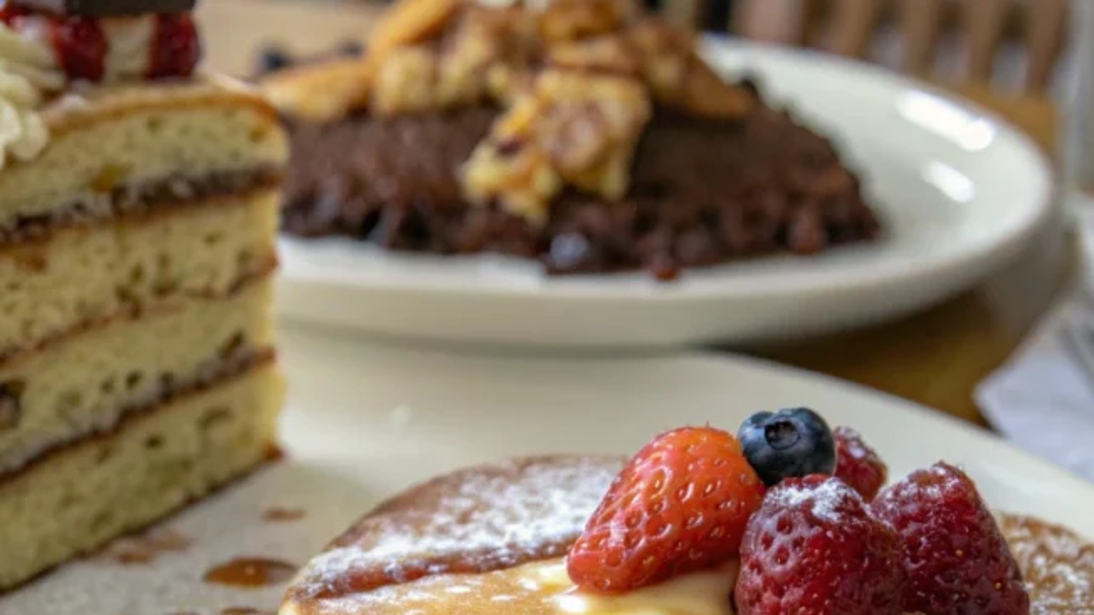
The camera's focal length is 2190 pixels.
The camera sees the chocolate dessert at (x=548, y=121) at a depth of 45.1 centimetres.
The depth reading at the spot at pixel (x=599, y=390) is 39.2 centimetres.
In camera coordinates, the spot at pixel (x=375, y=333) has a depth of 40.8 centimetres.
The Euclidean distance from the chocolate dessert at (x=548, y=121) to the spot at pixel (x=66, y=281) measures 13.6 centimetres.
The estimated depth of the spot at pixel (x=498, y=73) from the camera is 46.8 centimetres.
